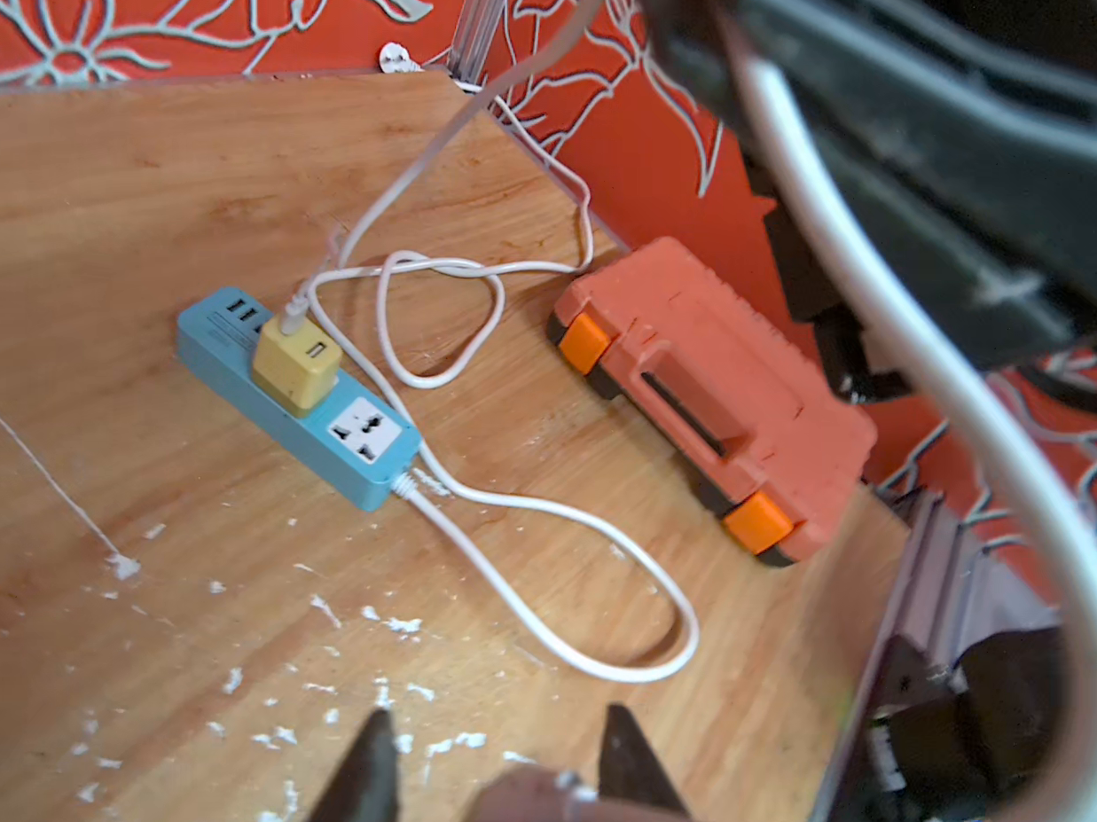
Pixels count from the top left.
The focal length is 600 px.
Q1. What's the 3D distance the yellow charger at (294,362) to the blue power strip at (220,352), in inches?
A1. About 2.7 inches

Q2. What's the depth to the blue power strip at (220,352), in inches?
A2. About 14.0 inches

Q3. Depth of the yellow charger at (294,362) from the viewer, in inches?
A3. About 12.5 inches

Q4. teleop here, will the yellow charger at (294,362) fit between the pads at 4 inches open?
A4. Yes

